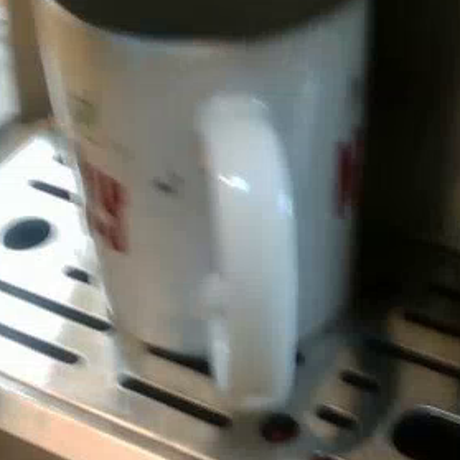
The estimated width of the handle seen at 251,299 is 0.7 in.
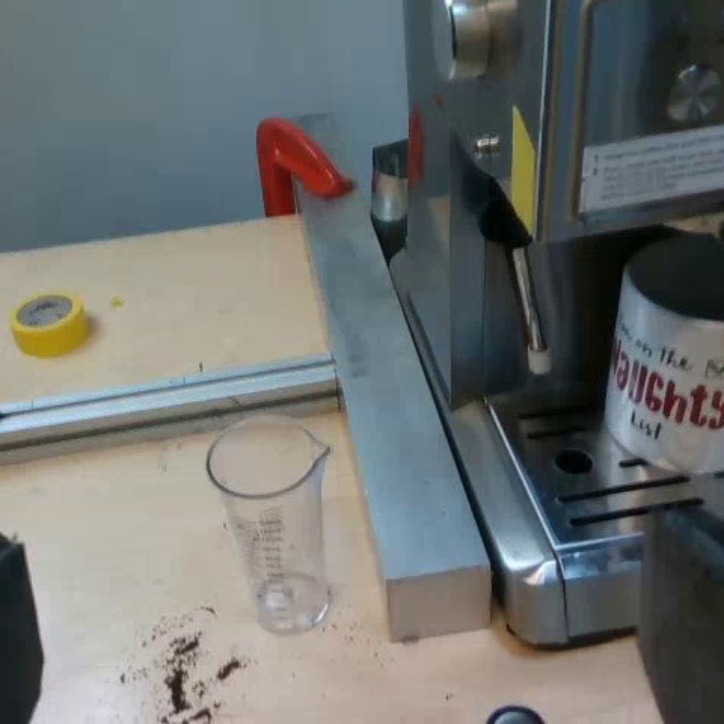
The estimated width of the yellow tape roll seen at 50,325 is 2.1 in.
